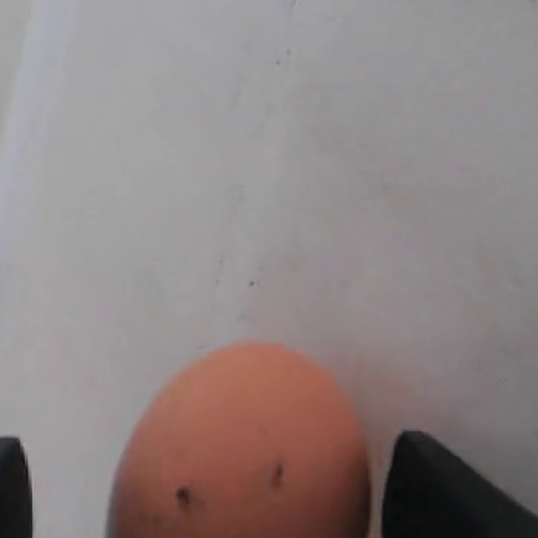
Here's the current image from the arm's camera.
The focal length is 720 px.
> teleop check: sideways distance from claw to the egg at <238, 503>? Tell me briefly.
Maybe 0.4 cm to the right.
